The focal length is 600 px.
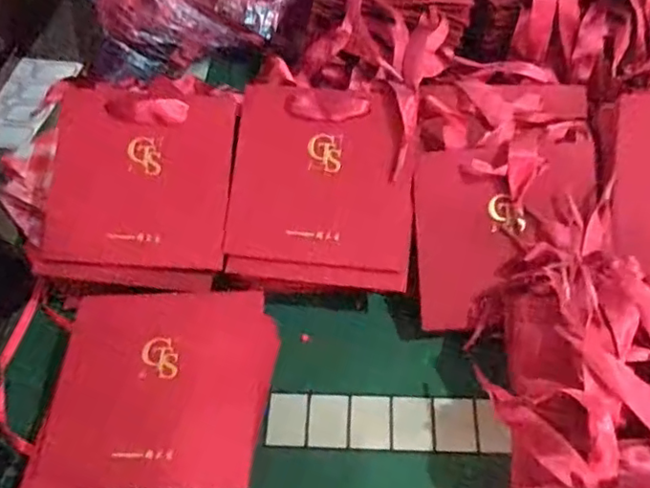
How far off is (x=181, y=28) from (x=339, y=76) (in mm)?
209

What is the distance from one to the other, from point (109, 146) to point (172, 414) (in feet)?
0.692

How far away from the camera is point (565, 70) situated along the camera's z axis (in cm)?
55.3

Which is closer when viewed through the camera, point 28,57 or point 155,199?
point 155,199

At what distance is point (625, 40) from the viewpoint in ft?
1.777

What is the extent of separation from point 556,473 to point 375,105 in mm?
286

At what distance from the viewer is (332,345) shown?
19.01 inches

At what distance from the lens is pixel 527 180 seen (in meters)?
0.455

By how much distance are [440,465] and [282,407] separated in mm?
122

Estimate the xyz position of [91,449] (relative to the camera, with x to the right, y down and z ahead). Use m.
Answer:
(-0.148, 0.130, 0.380)

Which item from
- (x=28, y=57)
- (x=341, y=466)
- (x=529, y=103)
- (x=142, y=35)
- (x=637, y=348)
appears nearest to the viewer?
(x=637, y=348)

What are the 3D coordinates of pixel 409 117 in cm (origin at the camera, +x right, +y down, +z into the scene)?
(6.5, -9.8, 46.3)

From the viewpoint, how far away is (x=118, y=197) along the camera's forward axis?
469 mm

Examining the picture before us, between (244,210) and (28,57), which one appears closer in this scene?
(244,210)

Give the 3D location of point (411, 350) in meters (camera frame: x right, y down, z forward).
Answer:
(0.068, 0.084, 0.471)

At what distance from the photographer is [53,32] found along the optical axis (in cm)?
70.6

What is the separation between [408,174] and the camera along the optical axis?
18.37 inches

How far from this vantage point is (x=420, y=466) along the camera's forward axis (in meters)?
0.432

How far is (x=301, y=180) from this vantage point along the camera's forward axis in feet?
1.540

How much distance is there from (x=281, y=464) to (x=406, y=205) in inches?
8.44

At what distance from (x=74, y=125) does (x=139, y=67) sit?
20.0 cm

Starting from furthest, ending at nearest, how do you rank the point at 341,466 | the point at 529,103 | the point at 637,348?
the point at 529,103
the point at 341,466
the point at 637,348

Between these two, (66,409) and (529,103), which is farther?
(529,103)
